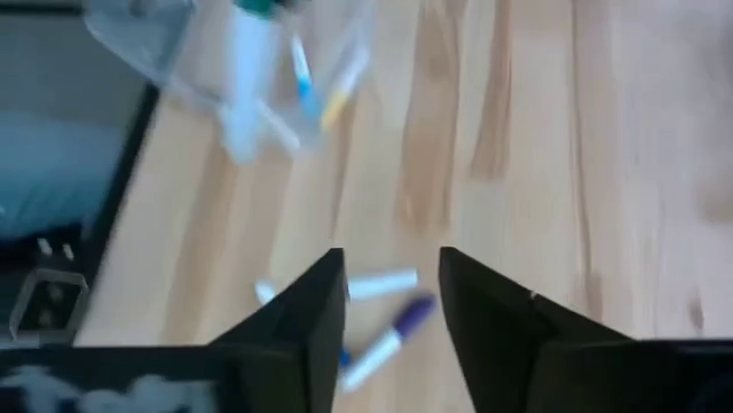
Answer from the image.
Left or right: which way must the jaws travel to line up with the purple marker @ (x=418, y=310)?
Right, that's it.
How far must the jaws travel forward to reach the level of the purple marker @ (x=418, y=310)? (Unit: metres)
0.127 metres.
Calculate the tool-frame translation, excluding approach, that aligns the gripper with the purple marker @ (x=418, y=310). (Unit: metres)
Move 0.028 metres right and 0.108 metres down.
